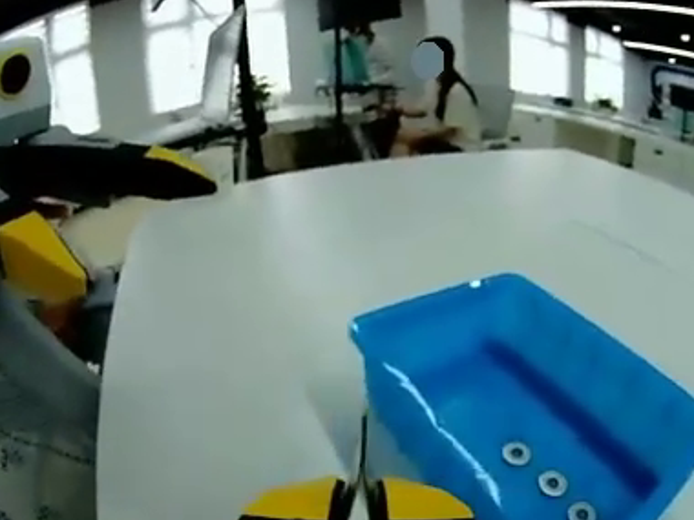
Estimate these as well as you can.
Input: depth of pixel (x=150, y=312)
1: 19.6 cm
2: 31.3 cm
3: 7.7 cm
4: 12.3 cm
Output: 2
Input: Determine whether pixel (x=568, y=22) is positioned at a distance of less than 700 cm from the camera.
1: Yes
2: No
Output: 1
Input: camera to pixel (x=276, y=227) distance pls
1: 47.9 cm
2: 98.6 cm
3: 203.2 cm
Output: 1
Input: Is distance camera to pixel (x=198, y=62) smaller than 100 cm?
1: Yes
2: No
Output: 2
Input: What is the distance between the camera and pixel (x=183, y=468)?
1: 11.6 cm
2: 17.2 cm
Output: 2
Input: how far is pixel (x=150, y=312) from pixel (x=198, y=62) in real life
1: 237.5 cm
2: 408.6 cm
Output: 2
